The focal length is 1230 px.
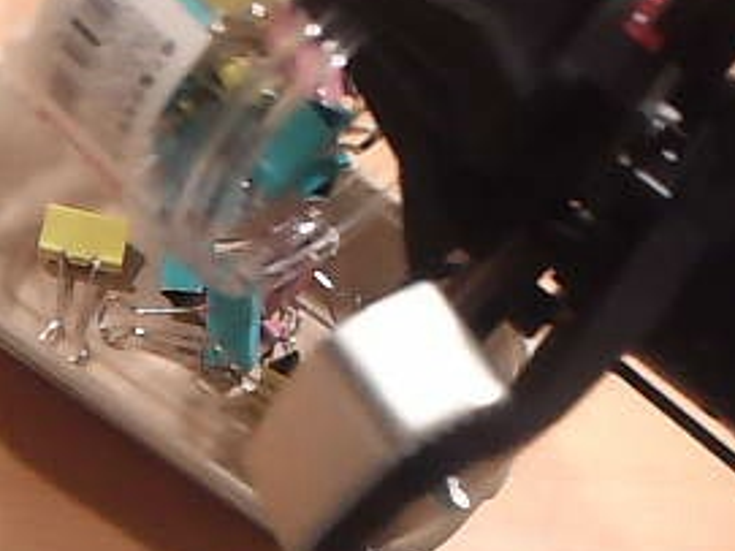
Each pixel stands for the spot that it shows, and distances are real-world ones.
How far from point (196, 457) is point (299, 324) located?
2.90 inches

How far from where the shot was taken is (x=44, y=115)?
281 mm

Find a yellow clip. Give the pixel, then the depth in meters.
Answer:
[80,240], 0.382 meters

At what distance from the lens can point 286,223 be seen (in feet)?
0.911

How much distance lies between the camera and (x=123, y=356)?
0.375m

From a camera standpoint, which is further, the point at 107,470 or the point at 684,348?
the point at 107,470

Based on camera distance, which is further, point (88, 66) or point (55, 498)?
point (55, 498)

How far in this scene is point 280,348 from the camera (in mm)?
378

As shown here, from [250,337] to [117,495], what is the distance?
0.060m

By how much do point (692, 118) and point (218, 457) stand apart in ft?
0.636

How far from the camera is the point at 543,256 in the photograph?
23.9 cm

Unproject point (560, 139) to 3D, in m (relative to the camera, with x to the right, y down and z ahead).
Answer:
(0.034, -0.024, 0.218)

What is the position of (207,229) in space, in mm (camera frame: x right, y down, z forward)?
(-35, -10, 270)

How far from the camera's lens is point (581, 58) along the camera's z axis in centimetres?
21.3

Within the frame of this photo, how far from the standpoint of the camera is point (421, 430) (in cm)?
17.6

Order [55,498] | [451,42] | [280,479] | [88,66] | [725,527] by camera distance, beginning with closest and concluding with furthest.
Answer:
[280,479] → [451,42] → [88,66] → [55,498] → [725,527]

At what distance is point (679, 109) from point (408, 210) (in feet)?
0.212

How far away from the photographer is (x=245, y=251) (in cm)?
27.8
